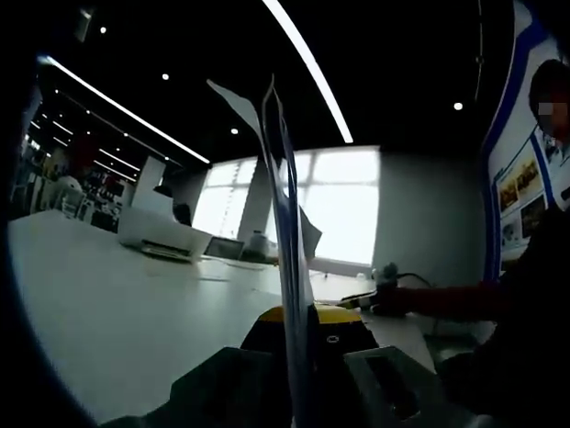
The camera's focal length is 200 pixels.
Q: camera distance: the point at (393,289) less than the point at (232,222)?
1) Yes 2) No
A: 1) Yes
Q: Is the point at (217,219) or is the point at (360,266) the farther one from the camera?
1) the point at (360,266) 2) the point at (217,219)
A: 2) the point at (217,219)
Q: Out of the point at (308,48) and the point at (442,206), which one is the farther away?
1) the point at (308,48) 2) the point at (442,206)
A: 2) the point at (442,206)
Q: What is the distance between the camera and the point at (249,190)?
1) 3.6 m 2) 2.3 m
A: 1) 3.6 m
Q: Q: distance between the point at (232,222) and the point at (217,219)?
1) 0.5 m 2) 0.9 m
A: 1) 0.5 m
